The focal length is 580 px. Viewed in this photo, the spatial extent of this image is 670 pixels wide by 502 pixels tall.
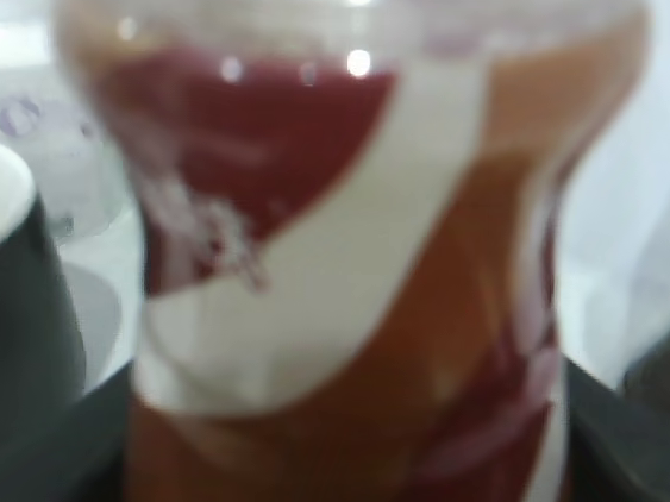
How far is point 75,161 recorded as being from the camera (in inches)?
9.67

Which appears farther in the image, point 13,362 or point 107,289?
point 107,289

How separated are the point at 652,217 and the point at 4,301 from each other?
0.283 metres

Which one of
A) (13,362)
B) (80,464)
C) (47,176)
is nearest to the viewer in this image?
(80,464)

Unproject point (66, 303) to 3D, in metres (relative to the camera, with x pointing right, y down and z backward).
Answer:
(-0.083, 0.016, -0.185)

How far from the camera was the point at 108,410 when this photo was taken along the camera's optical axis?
8.4 centimetres

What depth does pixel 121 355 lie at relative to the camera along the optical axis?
0.251m

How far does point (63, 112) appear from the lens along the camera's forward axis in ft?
0.753

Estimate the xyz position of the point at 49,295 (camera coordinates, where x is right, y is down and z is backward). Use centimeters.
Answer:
(-8.1, 1.3, -17.1)

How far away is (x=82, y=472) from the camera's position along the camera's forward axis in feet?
0.231

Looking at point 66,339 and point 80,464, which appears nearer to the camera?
point 80,464

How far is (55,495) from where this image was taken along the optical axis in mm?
66

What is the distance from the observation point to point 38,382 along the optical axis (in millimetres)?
180

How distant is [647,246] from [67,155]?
278 millimetres

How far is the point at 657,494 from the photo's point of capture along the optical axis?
0.064 m

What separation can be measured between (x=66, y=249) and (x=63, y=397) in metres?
0.112
